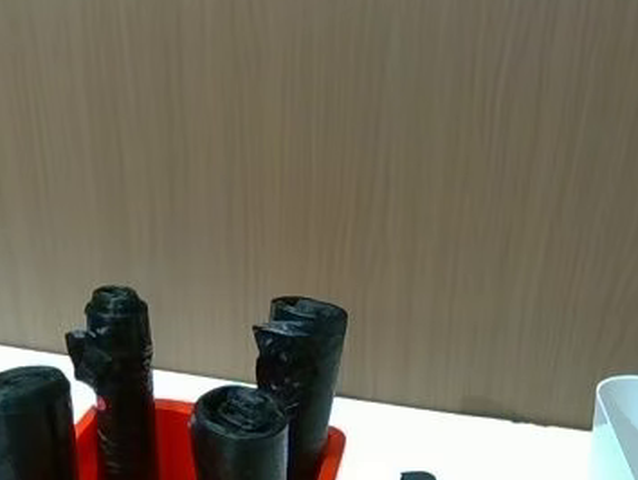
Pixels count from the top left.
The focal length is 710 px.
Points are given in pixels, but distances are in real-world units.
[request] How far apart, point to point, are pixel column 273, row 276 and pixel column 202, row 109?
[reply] about 0.157 m
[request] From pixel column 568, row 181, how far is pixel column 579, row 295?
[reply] about 0.092 m
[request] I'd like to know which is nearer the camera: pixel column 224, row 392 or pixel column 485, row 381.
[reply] pixel column 224, row 392
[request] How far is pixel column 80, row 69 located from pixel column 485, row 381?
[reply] about 0.441 m
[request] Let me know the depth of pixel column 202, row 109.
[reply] about 0.595 m
